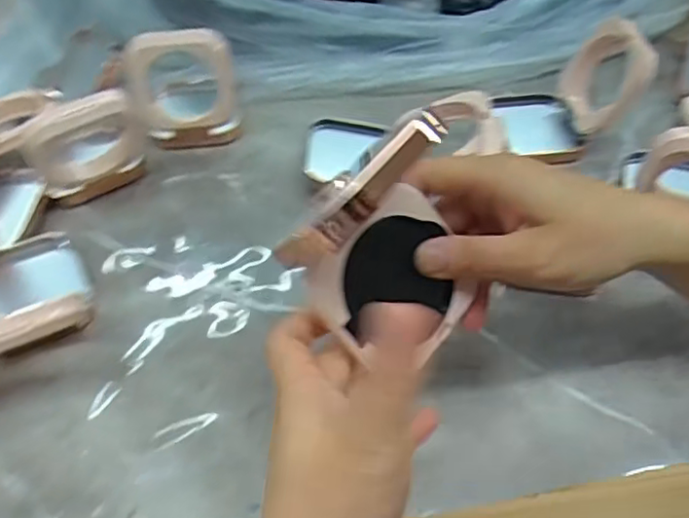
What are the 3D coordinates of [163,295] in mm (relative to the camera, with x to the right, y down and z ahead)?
(-123, 25, 433)

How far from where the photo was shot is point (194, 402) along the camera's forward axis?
382mm

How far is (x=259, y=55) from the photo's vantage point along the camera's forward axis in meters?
0.558

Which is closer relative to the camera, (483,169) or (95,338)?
(483,169)

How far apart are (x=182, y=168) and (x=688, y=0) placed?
1.631 ft

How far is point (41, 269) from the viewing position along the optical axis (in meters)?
0.436

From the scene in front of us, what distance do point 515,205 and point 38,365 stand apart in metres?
0.305

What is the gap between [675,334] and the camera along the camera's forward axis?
41.1cm

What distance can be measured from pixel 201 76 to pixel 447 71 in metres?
0.216

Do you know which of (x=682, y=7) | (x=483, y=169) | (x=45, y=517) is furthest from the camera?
(x=682, y=7)

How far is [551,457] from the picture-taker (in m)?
0.363

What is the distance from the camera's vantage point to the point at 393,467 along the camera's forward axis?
0.208 metres

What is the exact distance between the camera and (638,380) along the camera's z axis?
39.3cm

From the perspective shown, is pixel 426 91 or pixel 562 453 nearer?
pixel 562 453

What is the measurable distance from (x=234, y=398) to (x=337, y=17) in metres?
0.328

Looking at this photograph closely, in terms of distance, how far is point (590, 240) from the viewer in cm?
28.6

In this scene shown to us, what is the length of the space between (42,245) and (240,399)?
0.185 m

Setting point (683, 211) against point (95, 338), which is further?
point (95, 338)

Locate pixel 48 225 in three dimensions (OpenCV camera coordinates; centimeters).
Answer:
(-22.3, -2.5, 48.1)

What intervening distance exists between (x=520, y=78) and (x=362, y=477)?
1.549 ft

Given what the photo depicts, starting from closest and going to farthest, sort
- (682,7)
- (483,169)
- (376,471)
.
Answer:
(376,471) < (483,169) < (682,7)

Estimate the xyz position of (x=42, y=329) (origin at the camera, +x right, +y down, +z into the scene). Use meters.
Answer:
(-0.165, 0.038, 0.348)

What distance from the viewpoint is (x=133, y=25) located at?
58.9 centimetres
